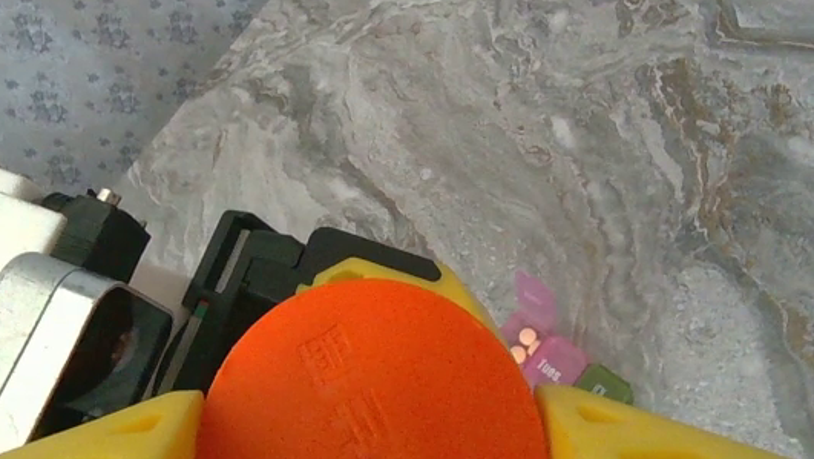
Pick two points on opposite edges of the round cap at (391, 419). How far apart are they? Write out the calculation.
Actual size ≈ 4.7 cm
Opposite edges: (201, 419), (540, 419)
Apparent size = 540 - 201 = 339 px
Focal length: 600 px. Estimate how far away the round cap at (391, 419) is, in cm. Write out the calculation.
Distance from the camera = focal length · actual size / apparent size = 600 · 4.7 / 339 = 8.3 cm
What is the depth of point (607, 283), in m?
0.390
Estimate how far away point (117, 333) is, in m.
0.128
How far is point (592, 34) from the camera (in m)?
0.482
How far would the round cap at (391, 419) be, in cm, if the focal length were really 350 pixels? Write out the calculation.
Distance from the camera = focal length · actual size / apparent size = 350 · 4.7 / 339 = 4.9 cm
